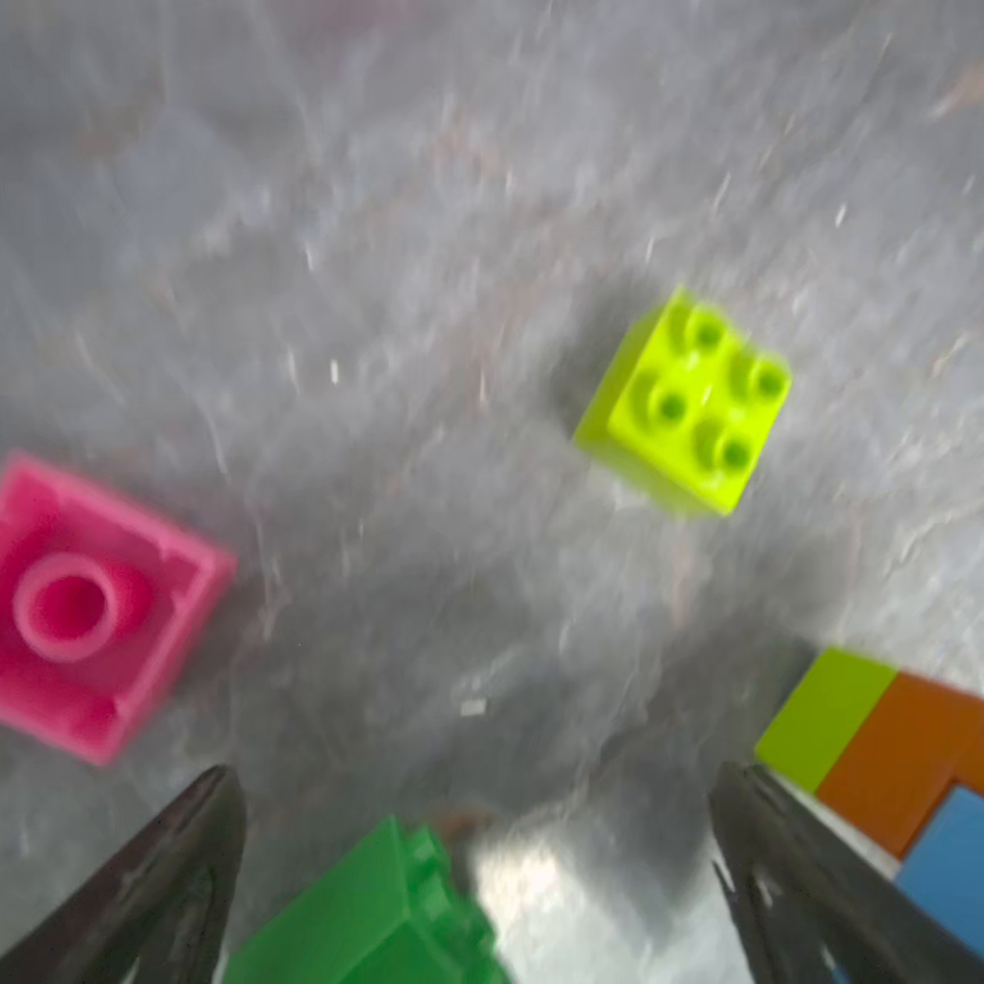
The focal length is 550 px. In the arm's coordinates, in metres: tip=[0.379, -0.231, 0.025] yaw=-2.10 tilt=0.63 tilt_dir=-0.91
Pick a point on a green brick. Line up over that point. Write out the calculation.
Green brick: at (374, 912)
Going straight down, the gripper lands at: (450, 764)
Offset right in the image: about -0.017 m
Offset up in the image: about -0.012 m
Image right, in the arm's axes = (cos(yaw), sin(yaw)) = (cos(-2.10), sin(-2.10)) = (-0.505, -0.863)
Image up, in the arm's axes = (-sin(yaw), cos(yaw)) = (0.863, -0.505)
Move = offset right * image right + offset up * image up = -0.017 * (-0.505, -0.863) + (-0.012) * (0.863, -0.505) = (-0.002, 0.021) m
New position = tip + move = (0.379, -0.231) + (-0.002, 0.021) = (0.377, -0.210) m
Length of the move = sqrt((-0.002)^2 + 0.021^2) = 0.021 m
Lined up before the move (within 0.02 m)? 0.021 >= 0.02, so no
